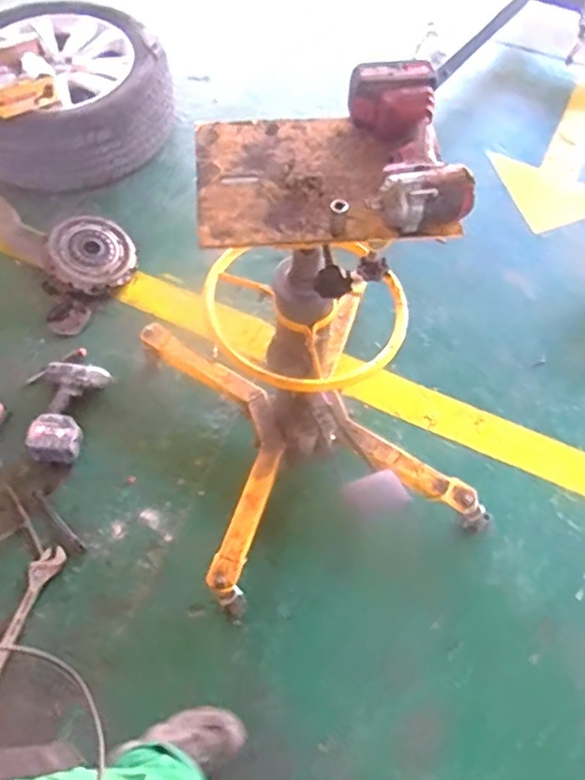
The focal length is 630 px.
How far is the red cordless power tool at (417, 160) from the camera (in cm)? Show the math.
Edges: (382, 62), (438, 231)
Physical size parallel to the image plane ~ 24.5 cm
Size in pixels = sqrt((438 - 382)**2 + (231 - 62)**2) = 178 px
Depth = focal length * physical size / size in pixels = 630 * 24.5 / 178 = 86.7 cm
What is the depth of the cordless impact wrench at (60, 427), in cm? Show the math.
Edges: (67, 360), (67, 465)
Physical size parallel to the image plane ~ 25.7 cm
Size in pixels = 465 - 360 = 105 px
Depth = focal length * physical size / size in pixels = 630 * 25.7 / 105 = 154.2 cm
